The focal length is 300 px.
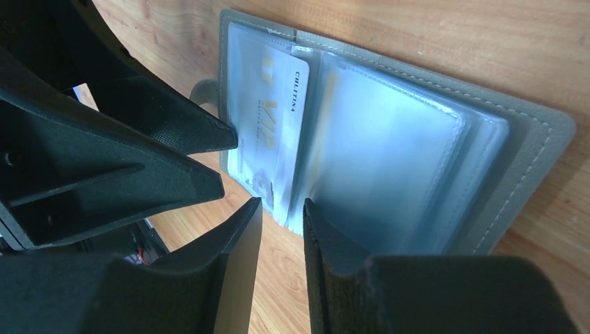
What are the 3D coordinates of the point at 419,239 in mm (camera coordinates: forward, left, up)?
(107, -46, -27)

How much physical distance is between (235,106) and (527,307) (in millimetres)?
164

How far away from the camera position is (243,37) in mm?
154

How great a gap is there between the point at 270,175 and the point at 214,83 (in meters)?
0.07

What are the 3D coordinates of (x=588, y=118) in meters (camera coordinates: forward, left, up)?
(0.075, -0.075, 0.012)

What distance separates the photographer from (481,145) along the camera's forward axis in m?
0.09

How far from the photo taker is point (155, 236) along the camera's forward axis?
1.324ft

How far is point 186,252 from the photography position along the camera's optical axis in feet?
0.26

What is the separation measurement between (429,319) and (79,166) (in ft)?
0.45

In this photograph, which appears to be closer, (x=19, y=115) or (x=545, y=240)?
(x=545, y=240)

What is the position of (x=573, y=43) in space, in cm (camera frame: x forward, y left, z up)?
(7.3, -6.9, 3.0)

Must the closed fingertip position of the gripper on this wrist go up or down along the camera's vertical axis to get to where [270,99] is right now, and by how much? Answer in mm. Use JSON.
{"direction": "up", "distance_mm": 52}

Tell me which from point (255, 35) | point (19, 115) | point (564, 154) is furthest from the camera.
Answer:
point (255, 35)

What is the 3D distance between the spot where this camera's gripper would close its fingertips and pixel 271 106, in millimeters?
49

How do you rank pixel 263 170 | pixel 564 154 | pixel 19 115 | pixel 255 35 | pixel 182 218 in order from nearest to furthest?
pixel 564 154, pixel 19 115, pixel 255 35, pixel 263 170, pixel 182 218

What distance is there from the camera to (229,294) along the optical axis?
0.08 metres

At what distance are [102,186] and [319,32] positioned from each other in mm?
114

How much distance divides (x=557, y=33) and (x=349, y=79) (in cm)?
5.9

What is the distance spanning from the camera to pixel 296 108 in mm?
135

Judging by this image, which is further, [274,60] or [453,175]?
[274,60]

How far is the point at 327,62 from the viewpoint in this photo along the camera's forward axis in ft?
0.40

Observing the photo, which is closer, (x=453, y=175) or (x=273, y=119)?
(x=453, y=175)

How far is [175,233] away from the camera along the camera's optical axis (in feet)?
1.13

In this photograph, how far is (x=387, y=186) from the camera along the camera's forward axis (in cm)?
11.1

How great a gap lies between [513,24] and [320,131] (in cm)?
7.4

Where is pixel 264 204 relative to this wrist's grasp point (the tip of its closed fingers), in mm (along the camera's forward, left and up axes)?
(30, 10, -4)

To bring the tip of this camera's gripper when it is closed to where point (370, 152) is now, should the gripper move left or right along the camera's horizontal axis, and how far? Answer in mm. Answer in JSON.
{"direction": "right", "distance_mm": 36}
